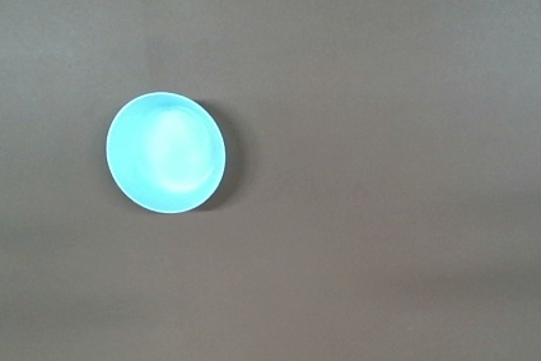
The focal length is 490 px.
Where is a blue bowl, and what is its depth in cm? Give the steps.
Position in the image: (163, 143)
Edges: (166, 93), (166, 212)
Size in the image = 212 − 93 = 119 px
Actual size ≈ 12.3 cm
Distance from the camera = focal length × actual size / size in the image = 490 × 12.3 / 119 = 50.6 cm
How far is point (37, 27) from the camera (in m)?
0.499
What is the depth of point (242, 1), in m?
0.490
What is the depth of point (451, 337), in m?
0.597
